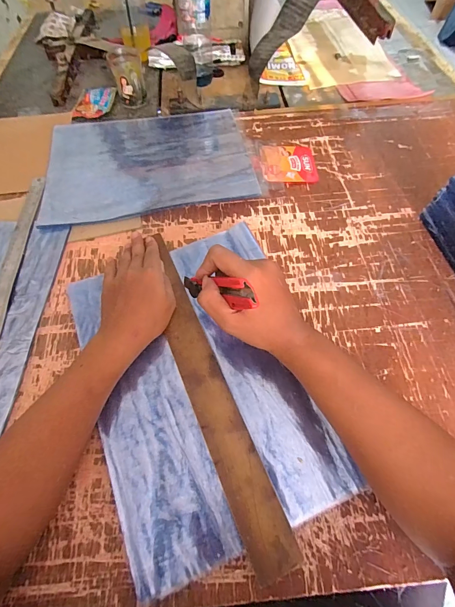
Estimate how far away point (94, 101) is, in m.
0.70
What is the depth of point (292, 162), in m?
0.57
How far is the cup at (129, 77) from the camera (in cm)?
67.1
